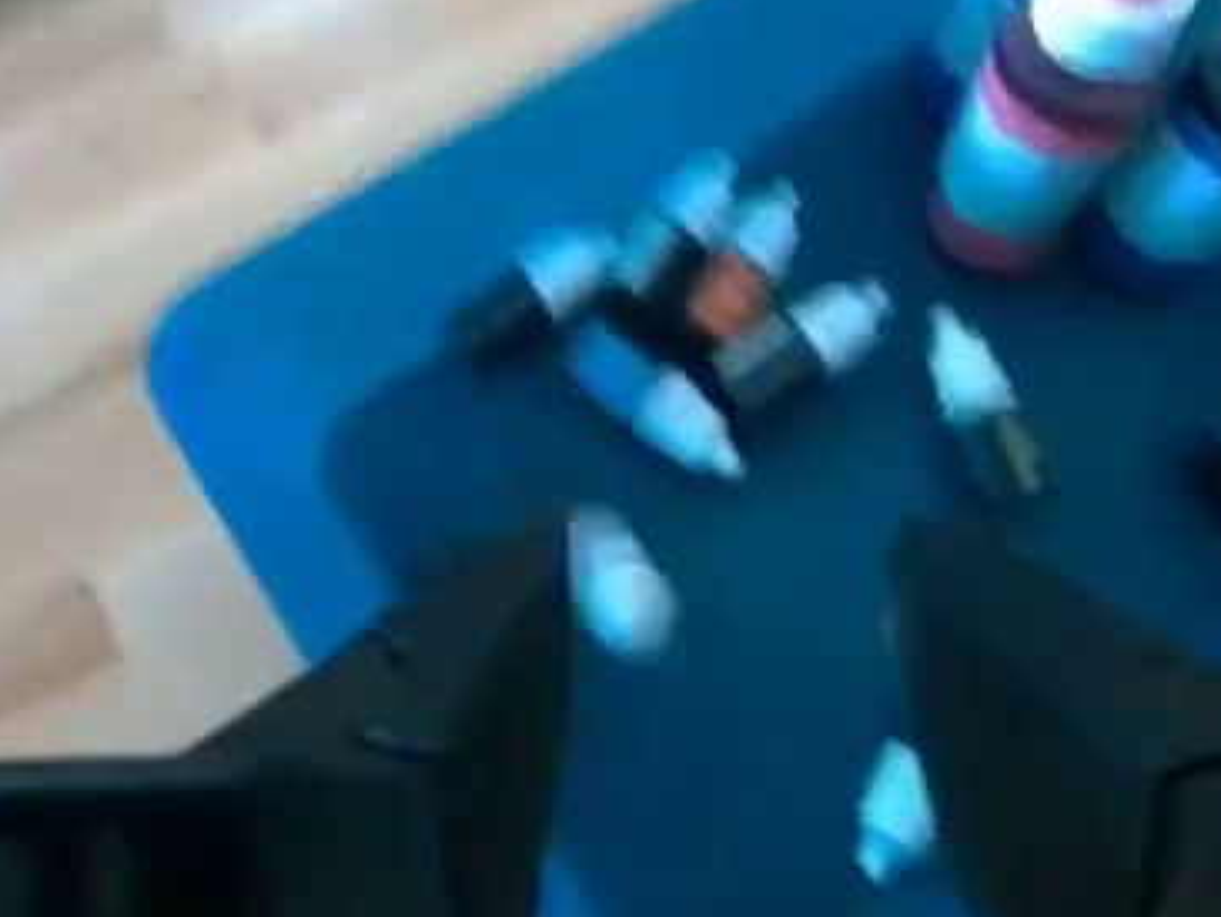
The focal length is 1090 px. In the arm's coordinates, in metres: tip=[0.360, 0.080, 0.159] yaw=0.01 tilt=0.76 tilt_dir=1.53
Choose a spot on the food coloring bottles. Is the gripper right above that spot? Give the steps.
Food coloring bottles: at (1135, 65)
Where the gripper would land: (653, 710)
Offset right in the image: about 0.086 m
Offset up in the image: about 0.106 m
Image right, in the arm's axes = (cos(yaw), sin(yaw)) = (cos(0.01), sin(0.01)) = (1.000, 0.010)
Image up, in the arm's axes = (-sin(yaw), cos(yaw)) = (-0.010, 1.000)
Move = offset right * image right + offset up * image up = 0.086 * (1.000, 0.010) + 0.106 * (-0.010, 1.000) = (0.085, 0.107) m
Goal = tip + move = (0.360, 0.080) + (0.085, 0.107) = (0.445, 0.187) m
Distance to move = sqrt(0.085^2 + 0.107^2) = 0.137 m
Lined up (within 0.02 m)? 0.137 >= 0.02, so no
